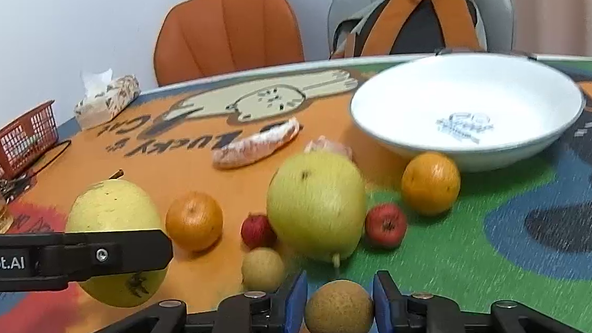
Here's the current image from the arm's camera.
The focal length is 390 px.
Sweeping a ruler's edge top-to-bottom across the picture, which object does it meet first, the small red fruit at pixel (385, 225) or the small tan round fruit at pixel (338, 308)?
The small red fruit.

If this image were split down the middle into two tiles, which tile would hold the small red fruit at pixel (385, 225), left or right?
Right.

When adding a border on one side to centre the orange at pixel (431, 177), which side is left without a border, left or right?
Left.

